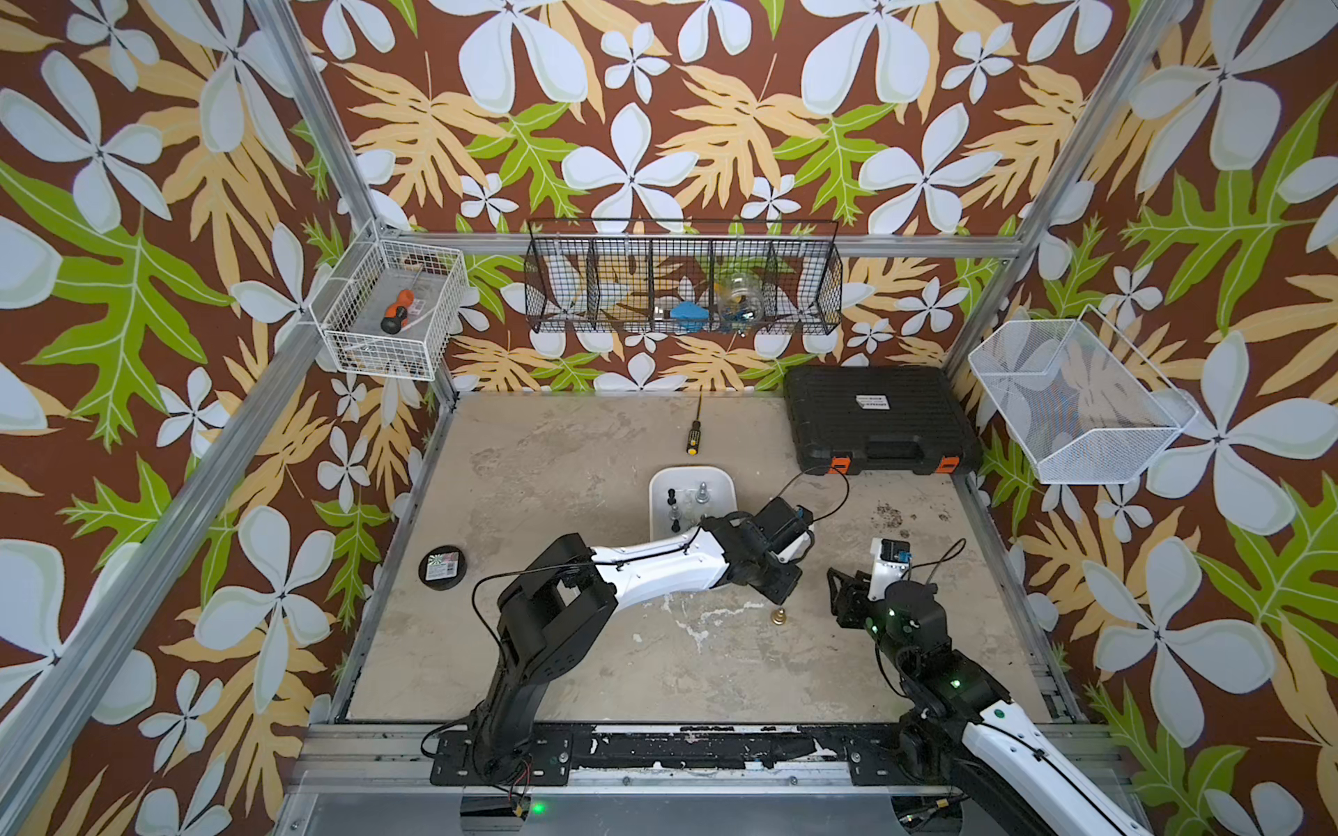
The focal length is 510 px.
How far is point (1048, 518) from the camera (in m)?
0.904
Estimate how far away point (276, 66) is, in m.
0.724
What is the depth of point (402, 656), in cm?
85.4
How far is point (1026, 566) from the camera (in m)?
0.970
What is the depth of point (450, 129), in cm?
81.7
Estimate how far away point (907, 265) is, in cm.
99.8
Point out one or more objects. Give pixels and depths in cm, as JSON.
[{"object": "red black screwdriver", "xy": [396, 314], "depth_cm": 81.2}, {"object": "black yellow screwdriver", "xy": [693, 447], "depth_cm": 111.1}, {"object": "black tool case", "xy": [857, 420], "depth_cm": 111.1}, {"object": "round black tape measure", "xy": [440, 566], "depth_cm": 93.2}, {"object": "clear bottle in basket", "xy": [740, 304], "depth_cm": 98.7}, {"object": "blue object in basket", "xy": [691, 315], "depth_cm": 96.5}]
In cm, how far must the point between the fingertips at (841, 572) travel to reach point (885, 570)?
11.2
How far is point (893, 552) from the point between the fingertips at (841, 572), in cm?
14.0
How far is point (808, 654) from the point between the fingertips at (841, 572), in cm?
15.1
